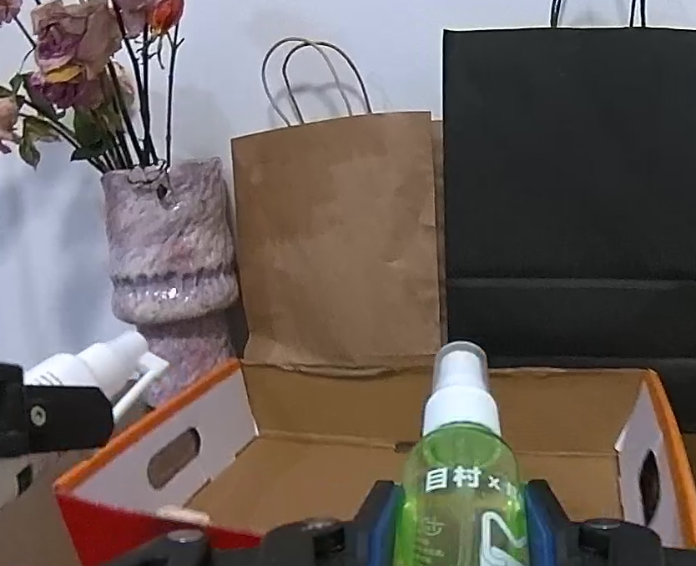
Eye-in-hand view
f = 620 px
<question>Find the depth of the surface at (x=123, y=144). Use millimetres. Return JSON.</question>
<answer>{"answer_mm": 571}</answer>
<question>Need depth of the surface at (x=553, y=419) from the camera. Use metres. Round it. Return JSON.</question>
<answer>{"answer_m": 0.43}</answer>
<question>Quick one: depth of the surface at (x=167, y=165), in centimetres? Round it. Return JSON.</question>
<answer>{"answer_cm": 56}</answer>
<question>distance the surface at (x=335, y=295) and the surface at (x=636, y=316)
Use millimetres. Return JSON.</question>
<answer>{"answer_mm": 266}</answer>
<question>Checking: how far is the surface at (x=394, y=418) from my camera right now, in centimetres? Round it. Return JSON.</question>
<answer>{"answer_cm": 48}</answer>
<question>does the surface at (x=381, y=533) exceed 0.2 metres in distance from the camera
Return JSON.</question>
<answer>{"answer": false}</answer>
